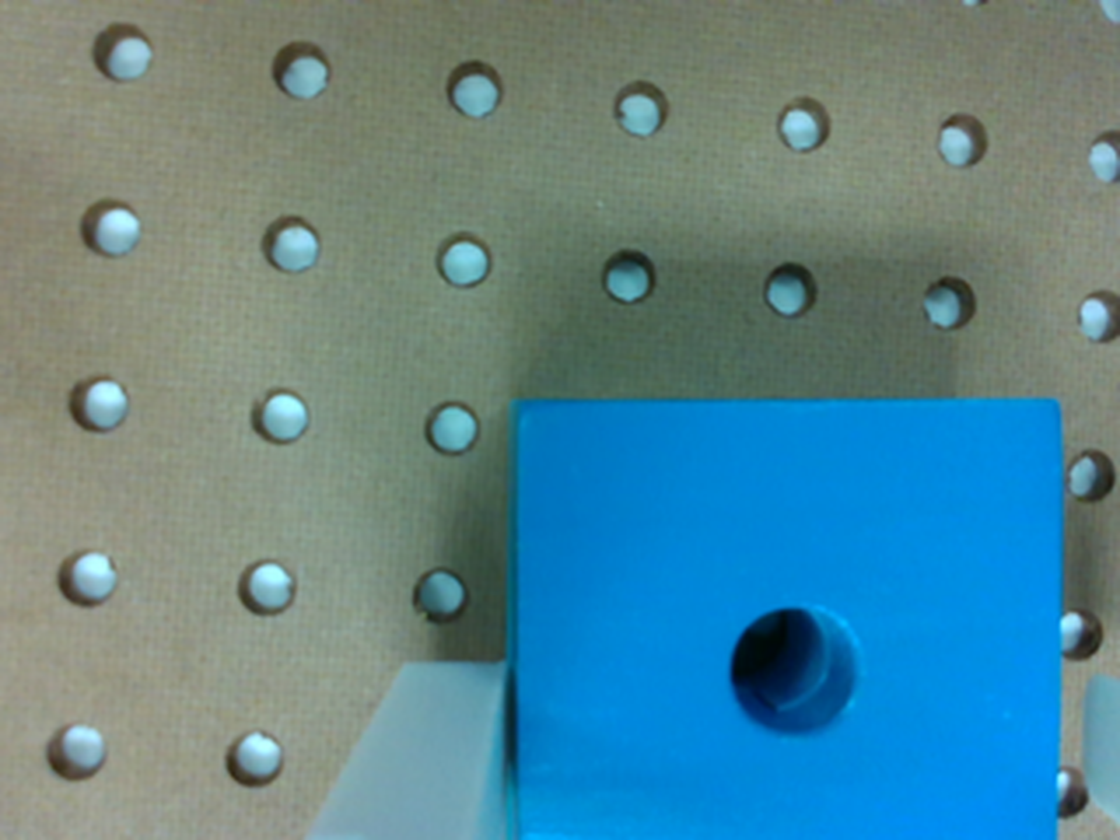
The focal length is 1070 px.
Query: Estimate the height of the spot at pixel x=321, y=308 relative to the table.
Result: About 0 mm
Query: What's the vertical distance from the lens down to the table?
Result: About 163 mm
